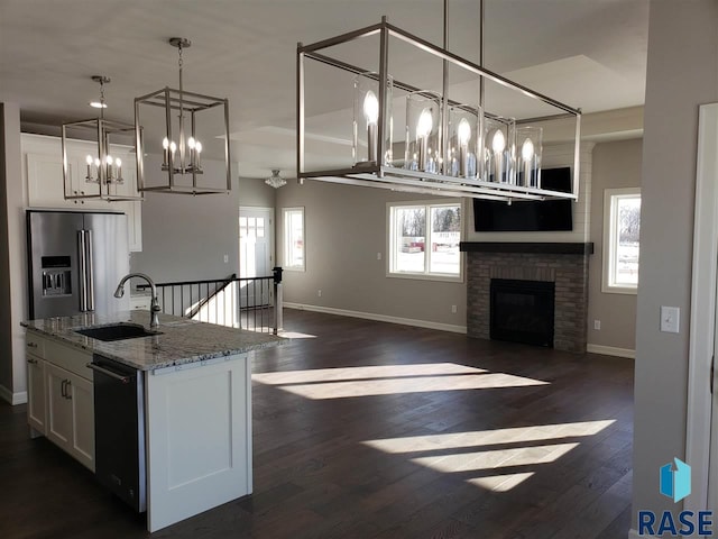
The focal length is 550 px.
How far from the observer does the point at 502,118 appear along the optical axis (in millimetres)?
2271

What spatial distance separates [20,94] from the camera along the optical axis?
181 inches

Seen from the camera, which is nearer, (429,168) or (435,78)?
(429,168)

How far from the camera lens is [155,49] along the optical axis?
3.48 metres

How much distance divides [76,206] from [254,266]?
253 inches

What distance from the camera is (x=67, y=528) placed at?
2.87 m

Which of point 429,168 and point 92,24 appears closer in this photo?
point 429,168

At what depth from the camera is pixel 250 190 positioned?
11.4m

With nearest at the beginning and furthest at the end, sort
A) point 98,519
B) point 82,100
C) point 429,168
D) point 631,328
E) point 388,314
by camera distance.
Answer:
point 429,168 → point 98,519 → point 82,100 → point 631,328 → point 388,314

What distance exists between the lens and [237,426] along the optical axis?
318 centimetres

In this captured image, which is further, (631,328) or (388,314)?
(388,314)

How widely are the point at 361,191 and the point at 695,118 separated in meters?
7.73

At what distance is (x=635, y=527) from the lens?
8.72 ft

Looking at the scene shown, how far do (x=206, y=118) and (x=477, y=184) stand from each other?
14.4 ft

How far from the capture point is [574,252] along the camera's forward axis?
7004 mm

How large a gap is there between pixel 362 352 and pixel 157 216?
348cm

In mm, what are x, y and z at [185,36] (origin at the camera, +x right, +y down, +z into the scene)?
(-1033, -1387, 3258)

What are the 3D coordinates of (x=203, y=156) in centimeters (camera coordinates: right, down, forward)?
(-224, -163, 789)

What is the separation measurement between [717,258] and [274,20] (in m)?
2.53

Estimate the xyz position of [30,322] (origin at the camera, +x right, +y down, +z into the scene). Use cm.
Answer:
(-238, 39, 396)

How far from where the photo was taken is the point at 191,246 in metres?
8.11

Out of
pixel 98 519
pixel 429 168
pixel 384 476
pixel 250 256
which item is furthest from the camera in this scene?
pixel 250 256

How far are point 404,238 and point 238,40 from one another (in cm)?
640
